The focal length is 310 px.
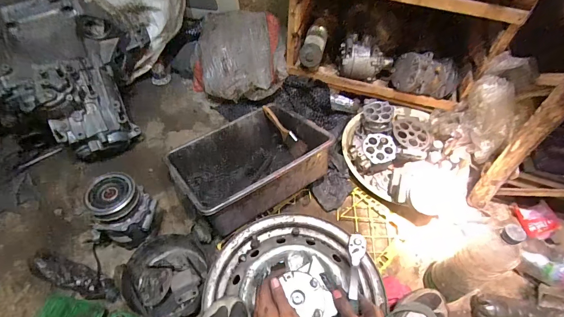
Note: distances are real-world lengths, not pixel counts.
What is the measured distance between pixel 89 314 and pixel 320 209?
60.8 cm

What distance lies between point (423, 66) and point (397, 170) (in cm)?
31.1

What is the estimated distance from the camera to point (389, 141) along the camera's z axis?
906 millimetres

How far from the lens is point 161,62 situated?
1207mm

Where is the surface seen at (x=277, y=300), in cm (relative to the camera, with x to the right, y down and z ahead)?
(-0.7, 21.7, 48.0)

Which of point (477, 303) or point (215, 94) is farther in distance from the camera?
point (215, 94)

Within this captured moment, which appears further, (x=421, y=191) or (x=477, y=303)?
(x=421, y=191)

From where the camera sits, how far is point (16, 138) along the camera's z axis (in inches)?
36.52

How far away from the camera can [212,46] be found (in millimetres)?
1096

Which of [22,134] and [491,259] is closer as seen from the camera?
[491,259]

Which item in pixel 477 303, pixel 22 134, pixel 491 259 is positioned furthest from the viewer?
pixel 22 134

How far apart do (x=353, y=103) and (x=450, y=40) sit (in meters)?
0.333

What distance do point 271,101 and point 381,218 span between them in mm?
522

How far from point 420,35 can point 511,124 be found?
15.11 inches

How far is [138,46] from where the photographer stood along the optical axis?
1.078 m

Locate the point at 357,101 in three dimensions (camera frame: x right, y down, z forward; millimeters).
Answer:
(255, -194, 1064)

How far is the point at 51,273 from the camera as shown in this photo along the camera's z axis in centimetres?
73.3

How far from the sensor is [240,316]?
56.3 cm

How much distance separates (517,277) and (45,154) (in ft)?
4.437

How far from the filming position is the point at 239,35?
1.085 metres

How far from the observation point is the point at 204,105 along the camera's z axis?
1.129 metres

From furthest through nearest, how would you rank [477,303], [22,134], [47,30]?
[22,134] > [47,30] > [477,303]

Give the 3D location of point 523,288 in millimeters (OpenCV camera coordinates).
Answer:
(587, 317, 764)
